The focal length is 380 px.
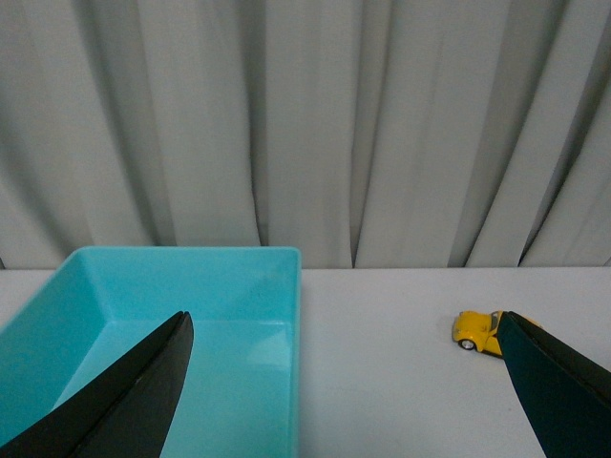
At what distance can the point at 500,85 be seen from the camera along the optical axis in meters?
0.42

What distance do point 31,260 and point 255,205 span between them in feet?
1.08

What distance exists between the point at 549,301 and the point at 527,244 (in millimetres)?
87

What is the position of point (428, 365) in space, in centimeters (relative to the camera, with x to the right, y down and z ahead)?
(13.2, 14.1, 40.8)

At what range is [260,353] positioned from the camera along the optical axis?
411 millimetres

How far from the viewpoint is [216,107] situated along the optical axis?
0.41 metres

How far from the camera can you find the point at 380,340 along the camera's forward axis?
0.44 metres

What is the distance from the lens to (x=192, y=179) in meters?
0.46

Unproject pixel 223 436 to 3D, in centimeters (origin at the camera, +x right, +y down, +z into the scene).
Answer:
(-7.1, 17.7, 33.2)

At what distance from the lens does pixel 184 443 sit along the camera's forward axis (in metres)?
0.33

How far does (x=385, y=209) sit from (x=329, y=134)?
12.6cm

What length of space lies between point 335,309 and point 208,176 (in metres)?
0.22

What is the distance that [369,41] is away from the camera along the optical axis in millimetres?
395

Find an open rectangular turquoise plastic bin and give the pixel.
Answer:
(191, 277)

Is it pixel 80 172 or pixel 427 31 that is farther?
pixel 80 172

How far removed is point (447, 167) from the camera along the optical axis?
0.46m

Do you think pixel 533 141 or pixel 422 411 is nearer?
pixel 422 411
